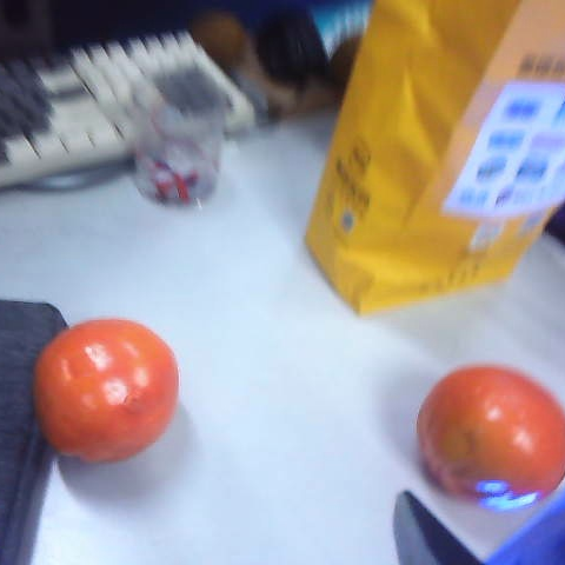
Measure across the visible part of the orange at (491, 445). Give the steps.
True span ≈ 7.3 cm
Opposite edges: (472, 501), (518, 371)
Apparent span = √((518 − 472)² + (501 − 371)²) = 138 px
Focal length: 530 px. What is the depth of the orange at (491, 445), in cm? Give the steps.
Depth = focal length × true span ÷ apparent span = 530 × 7.3 ÷ 138 = 28.0 cm
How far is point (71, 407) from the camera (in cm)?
25.8
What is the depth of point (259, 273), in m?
0.429
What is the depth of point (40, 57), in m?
0.535
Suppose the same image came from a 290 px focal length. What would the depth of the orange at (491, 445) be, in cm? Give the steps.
Depth = focal length × true span ÷ apparent span = 290 × 7.3 ÷ 138 = 15.3 cm
